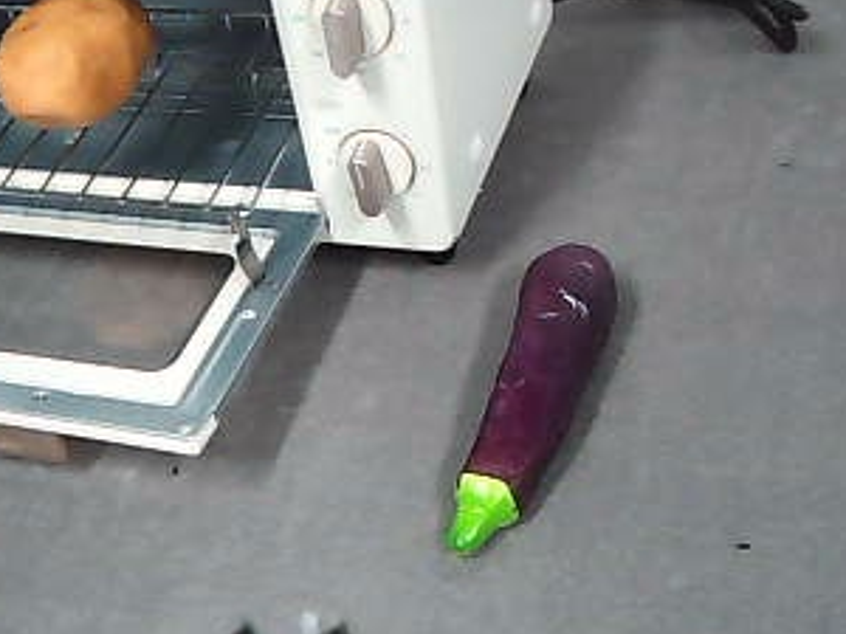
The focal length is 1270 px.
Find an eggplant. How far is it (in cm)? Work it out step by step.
Pixel: (562, 314)
Endpoints: (490, 389), (574, 415)
Apparent size = sqrt((574 - 490)**2 + (415 - 389)**2) = 88 px
True size ~ 3.7 cm
Distance from the camera = focal length * true size / apparent size = 1270 * 3.7 / 88 = 53.4 cm
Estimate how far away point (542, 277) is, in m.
0.568
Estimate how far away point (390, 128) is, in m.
0.566
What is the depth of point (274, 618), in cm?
52.0
